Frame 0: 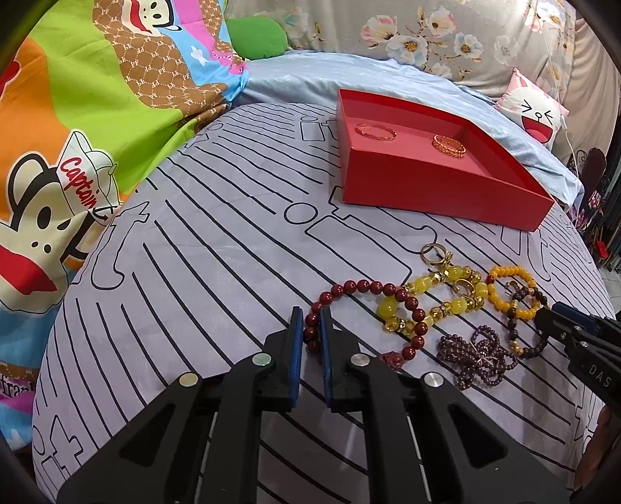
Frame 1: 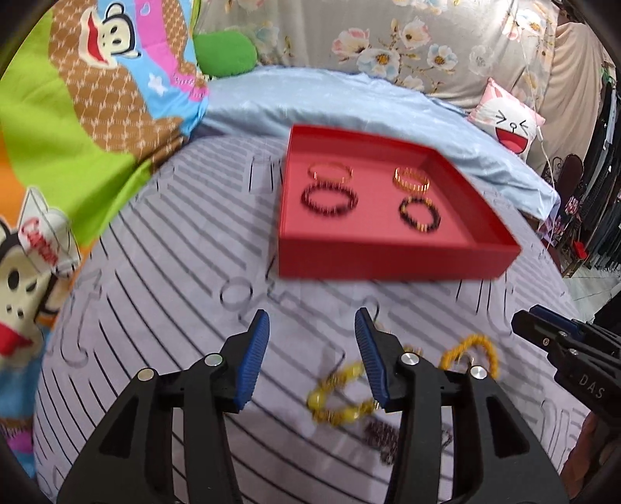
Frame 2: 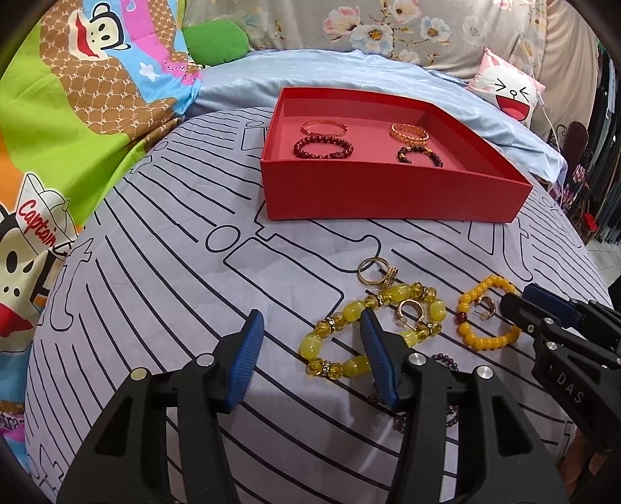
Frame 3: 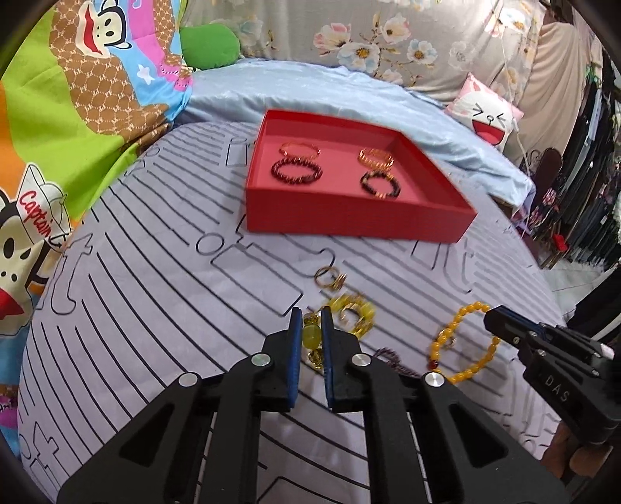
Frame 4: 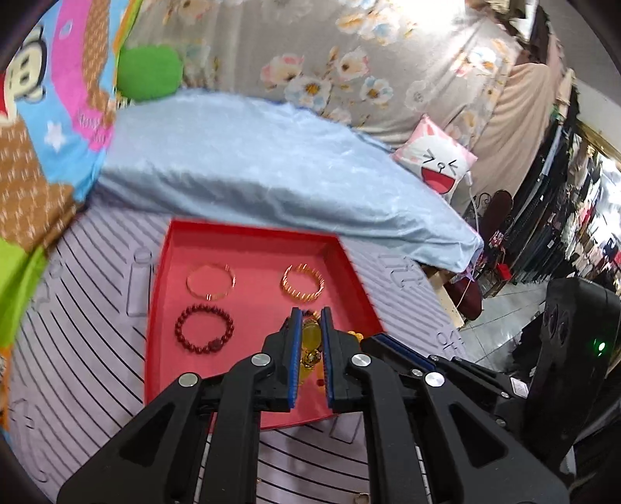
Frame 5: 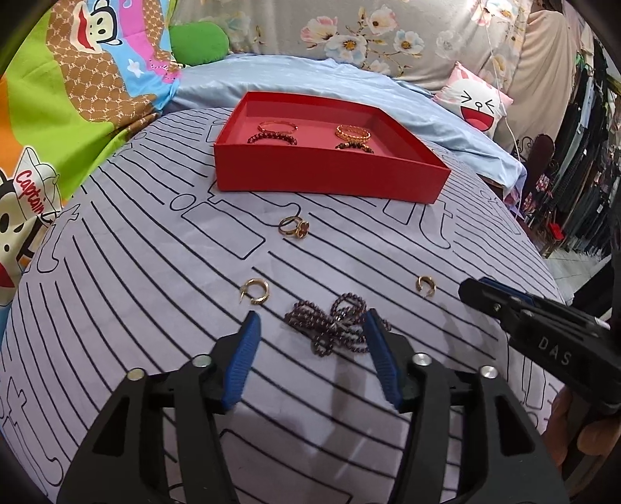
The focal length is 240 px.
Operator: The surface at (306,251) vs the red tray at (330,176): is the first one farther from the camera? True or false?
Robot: false
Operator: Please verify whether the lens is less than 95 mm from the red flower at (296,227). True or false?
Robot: false
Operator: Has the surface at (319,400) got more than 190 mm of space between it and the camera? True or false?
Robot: false
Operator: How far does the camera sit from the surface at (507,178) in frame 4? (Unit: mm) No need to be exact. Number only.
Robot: 1071
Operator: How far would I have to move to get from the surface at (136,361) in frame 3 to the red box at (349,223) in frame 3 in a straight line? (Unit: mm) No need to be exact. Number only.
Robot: 207
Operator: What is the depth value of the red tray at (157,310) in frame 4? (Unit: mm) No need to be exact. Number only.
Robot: 194
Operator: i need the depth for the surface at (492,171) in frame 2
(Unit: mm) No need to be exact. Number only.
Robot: 198
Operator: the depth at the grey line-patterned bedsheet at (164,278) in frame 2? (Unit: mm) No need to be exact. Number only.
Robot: 137
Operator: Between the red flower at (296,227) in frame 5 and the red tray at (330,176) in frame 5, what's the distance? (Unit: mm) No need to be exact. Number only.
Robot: 60
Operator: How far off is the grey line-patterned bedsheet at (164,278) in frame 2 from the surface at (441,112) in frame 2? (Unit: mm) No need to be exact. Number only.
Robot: 397
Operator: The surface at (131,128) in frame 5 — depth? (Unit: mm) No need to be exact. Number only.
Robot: 303
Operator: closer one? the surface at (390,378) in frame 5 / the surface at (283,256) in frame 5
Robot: surface at (390,378) in frame 5
